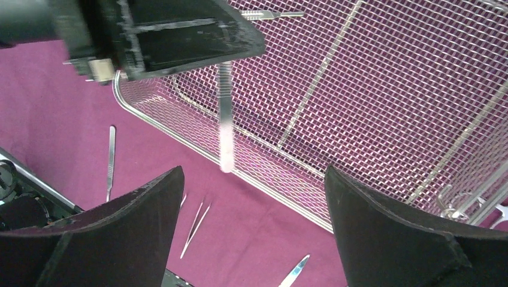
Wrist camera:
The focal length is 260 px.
### How far must I push the gripper forward so the fingertips line up with the tweezers located at (194, 225), in meters?
0.058

### Tell me the sideways offset of the tweezers located at (194, 225) relative to the end effector. Use meters. Use signs: + is right.
-0.085

